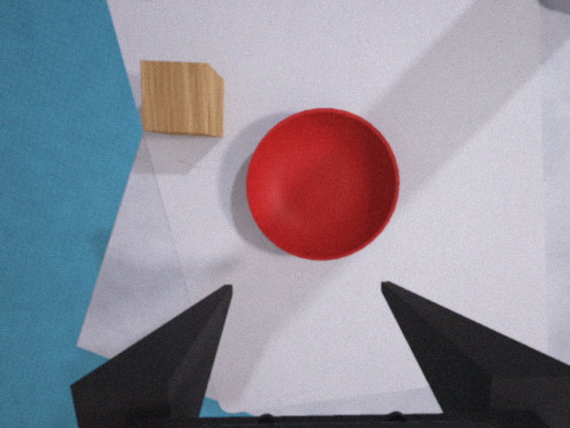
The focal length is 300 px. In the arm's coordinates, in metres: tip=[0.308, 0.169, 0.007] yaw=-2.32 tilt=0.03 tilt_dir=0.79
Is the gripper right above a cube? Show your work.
Cube: at (182, 98)
Going straight down, the gripper lands at: (303, 246)
Error right in the image ≈ -0.084 m
Error up in the image ≈ 0.120 m
Image right, in the arm's axes = (cos(yaw), sin(yaw)) = (cos(-2.32), sin(-2.32)) = (-0.681, -0.732)
Image up, in the arm's axes = (-sin(yaw), cos(yaw)) = (0.732, -0.681)
Move = error right × image right + error up × image up = -0.084 × (-0.681, -0.732) + 0.120 × (0.732, -0.681) = (0.145, -0.020) m
New position = tip + move = (0.308, 0.169) + (0.145, -0.020) = (0.453, 0.149) m
Distance to move = √(0.145² + (-0.020)²) = 0.146 m
Lined up (within 0.02 m)? 0.146 ≥ 0.02, so no
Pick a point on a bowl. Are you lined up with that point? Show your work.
Bowl: at (322, 184)
Going straight down, the gripper lands at: (303, 246)
Error right in the image ≈ 0.018 m
Error up in the image ≈ 0.052 m
Image right, in the arm's axes = (cos(yaw), sin(yaw)) = (cos(-2.32), sin(-2.32)) = (-0.681, -0.732)
Image up, in the arm's axes = (-sin(yaw), cos(yaw)) = (0.732, -0.681)
Move = error right × image right + error up × image up = 0.018 × (-0.681, -0.732) + 0.052 × (0.732, -0.681) = (0.026, -0.049) m
New position = tip + move = (0.308, 0.169) + (0.026, -0.049) = (0.334, 0.120) m
Distance to move = √(0.026² + (-0.049)²) = 0.055 m
Lined up (within 0.02 m)? 0.055 ≥ 0.02, so no
